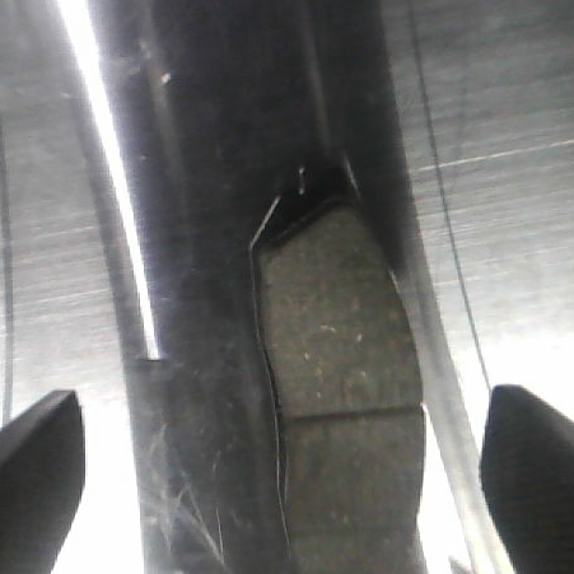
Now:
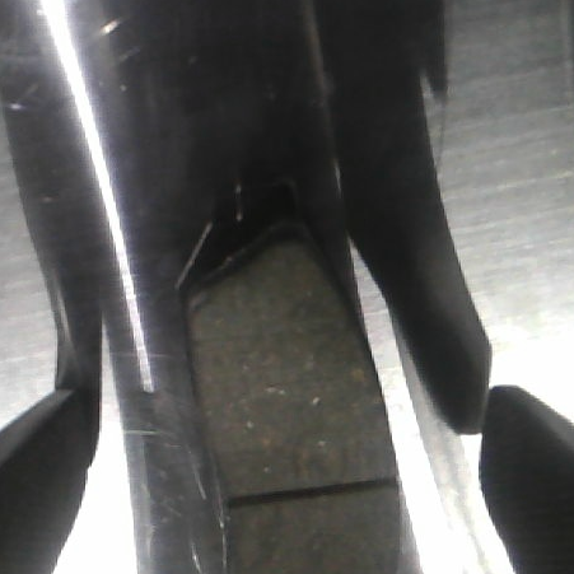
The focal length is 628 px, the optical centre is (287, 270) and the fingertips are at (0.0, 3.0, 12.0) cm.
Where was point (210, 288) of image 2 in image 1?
[279, 244]
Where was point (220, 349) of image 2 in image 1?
[286, 292]
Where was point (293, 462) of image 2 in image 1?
[340, 389]
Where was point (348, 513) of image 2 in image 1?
[383, 435]
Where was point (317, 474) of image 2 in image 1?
[359, 399]
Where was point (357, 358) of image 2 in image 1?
[393, 303]
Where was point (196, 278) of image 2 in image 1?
[267, 238]
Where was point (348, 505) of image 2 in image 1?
[383, 428]
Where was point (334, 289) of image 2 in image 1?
[376, 246]
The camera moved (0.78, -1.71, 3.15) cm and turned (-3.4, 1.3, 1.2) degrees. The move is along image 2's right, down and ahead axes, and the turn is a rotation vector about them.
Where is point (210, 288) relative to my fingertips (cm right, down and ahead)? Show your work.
In image 1: (279, 244)
Lens distortion: small
Corrected for the turn = (279, 244) rotated by (3.4, -1.3, -1.2) degrees = (264, 207)
Disparity in y = 207 - 288 = -81 px
Pixels from centre = 207 - 270 = -63 px
Depth = (focal length * move down - pixels from centre * move ahead) / disparity = (628 * (-1.71) - (-63) * 3.15) / (-81) = (-1073.88 - (-198.45)) / (-81) = -875.43 / (-81) = 10.8 cm
Right of the camera = (x - centre x) * depth / focal length = (210 - 287) * 10.8 / 628 = -1.3 cm
Down from the camera = (y - centre y) * depth / focal length = (288 - 270) * 10.8 / 628 = 0.3 cm
Offset = (right, down, depth) - fingertips = (-1.3, 0.3, 10.8) - (0.0, 3.0, 12.0) = (-1.3, -2.7, -1.2) cm
Is that point where the fingertips would close? no
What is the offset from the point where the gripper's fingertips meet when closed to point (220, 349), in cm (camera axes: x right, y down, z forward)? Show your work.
In image 1: (286, 292)
Lens distortion: small
Corrected for the turn = (286, 292) rotated by (3.4, -1.3, -1.2) degrees = (272, 255)
Disparity in y = 255 - 349 = -94 px
Pixels from centre = 255 - 270 = -15 px
Depth = (focal length * move down - pixels from centre * move ahead) / disparity = (628 * (-1.71) - (-15) * 3.15) / (-94) = (-1073.88 - (-47.25)) / (-94) = -1026.63 / (-94) = 10.9 cm
Right of the camera = (x - centre x) * depth / focal length = (220 - 287) * 10.9 / 628 = -1.2 cm
Down from the camera = (y - centre y) * depth / focal length = (349 - 270) * 10.9 / 628 = 1.4 cm
Offset = (right, down, depth) - fingertips = (-1.2, 1.4, 10.9) - (0.0, 3.0, 12.0) = (-1.2, -1.6, -1.1) cm
Is that point where the fingertips would close? no
